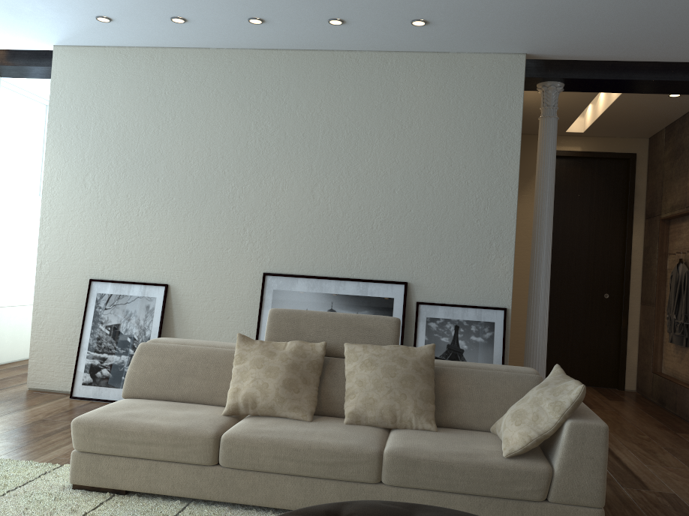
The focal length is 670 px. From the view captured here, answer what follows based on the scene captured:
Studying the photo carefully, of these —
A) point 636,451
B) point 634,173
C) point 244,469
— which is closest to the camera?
point 244,469

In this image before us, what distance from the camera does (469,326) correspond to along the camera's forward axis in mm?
5183

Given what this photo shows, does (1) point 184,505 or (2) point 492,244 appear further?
(2) point 492,244

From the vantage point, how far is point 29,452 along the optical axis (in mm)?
3962

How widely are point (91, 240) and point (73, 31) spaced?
1718mm

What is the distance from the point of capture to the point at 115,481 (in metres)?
3.29

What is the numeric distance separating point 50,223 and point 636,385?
21.4 ft

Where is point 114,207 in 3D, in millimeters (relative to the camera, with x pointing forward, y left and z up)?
(5682, 1962, 433)

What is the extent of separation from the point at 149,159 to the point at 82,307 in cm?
139

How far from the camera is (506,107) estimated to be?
5233mm

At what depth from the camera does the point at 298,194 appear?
5.45 meters

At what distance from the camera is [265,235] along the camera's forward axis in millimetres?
5485

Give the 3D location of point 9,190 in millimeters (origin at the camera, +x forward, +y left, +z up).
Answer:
(7362, 3700, 742)

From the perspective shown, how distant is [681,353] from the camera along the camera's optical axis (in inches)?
264

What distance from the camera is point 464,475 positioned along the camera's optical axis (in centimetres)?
303

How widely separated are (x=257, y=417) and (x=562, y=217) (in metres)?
5.64

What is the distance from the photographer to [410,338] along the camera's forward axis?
5.29 meters

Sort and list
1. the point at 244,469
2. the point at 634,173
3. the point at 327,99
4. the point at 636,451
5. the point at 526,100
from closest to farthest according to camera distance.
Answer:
the point at 244,469 → the point at 636,451 → the point at 327,99 → the point at 526,100 → the point at 634,173

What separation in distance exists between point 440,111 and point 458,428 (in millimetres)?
2720

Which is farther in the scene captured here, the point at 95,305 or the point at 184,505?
the point at 95,305

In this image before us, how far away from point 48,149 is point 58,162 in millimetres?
151

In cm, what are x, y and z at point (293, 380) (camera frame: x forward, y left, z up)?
(359, 27, -66)

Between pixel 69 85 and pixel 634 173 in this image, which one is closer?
pixel 69 85
